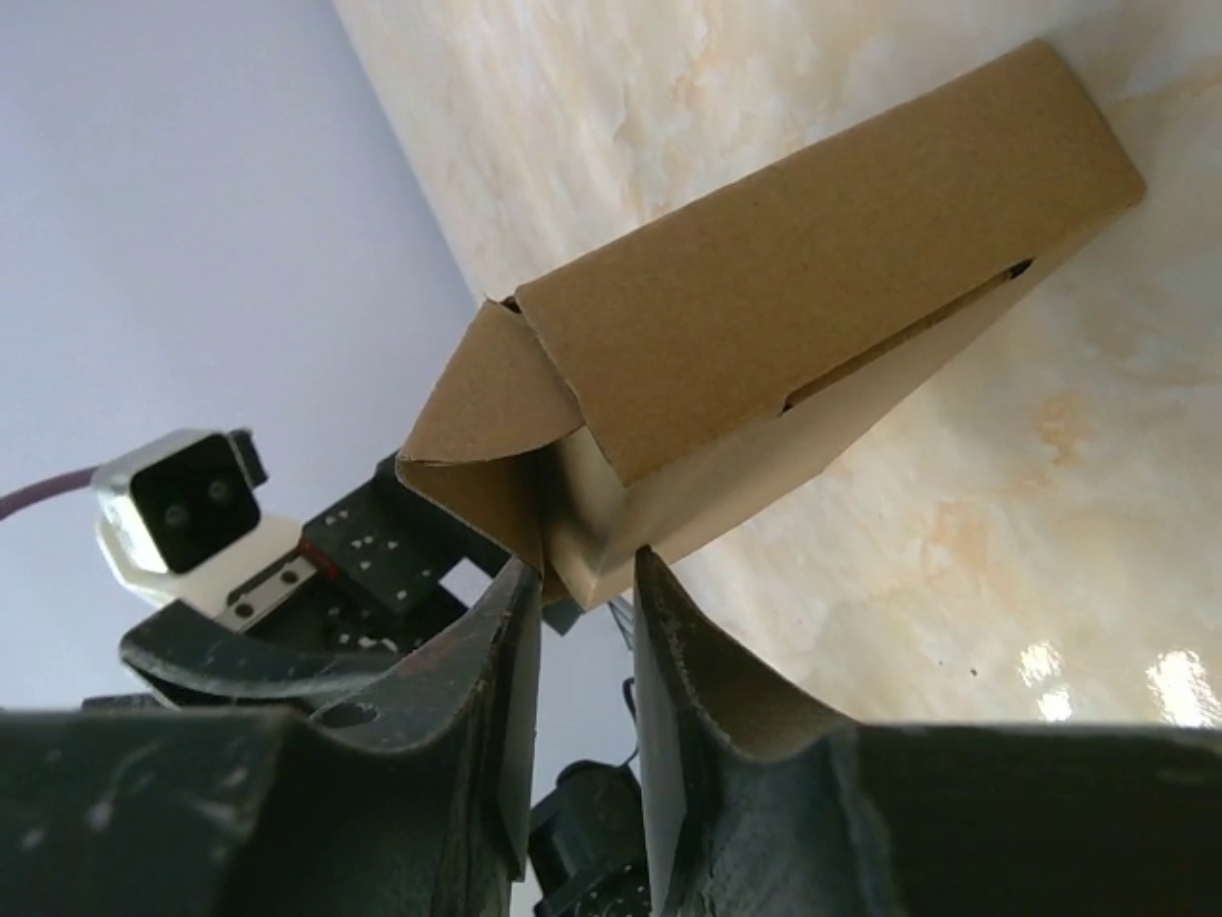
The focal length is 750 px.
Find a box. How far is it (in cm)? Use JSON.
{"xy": [659, 386], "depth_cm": 9.2}
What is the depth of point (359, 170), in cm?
67.8
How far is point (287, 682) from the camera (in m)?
0.202
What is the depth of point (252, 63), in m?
0.645
